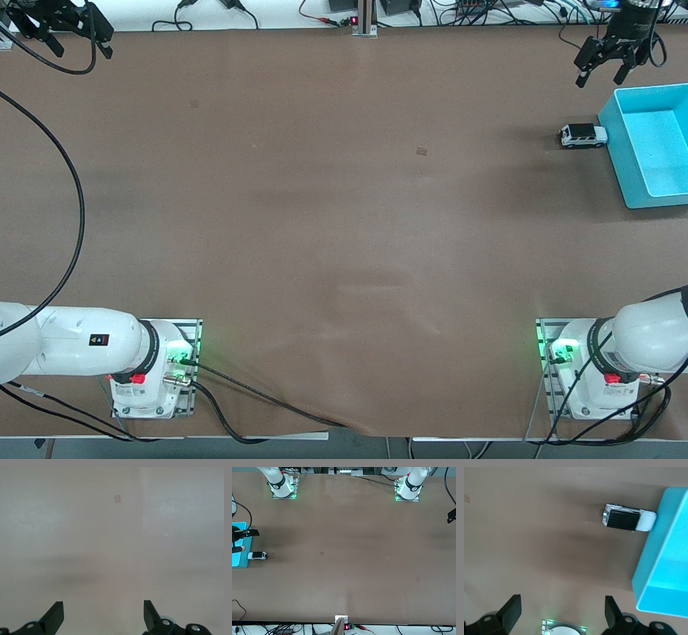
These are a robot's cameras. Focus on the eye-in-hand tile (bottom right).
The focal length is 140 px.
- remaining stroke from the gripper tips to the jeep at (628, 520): 18.0 cm.
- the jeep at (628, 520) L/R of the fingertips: Right.
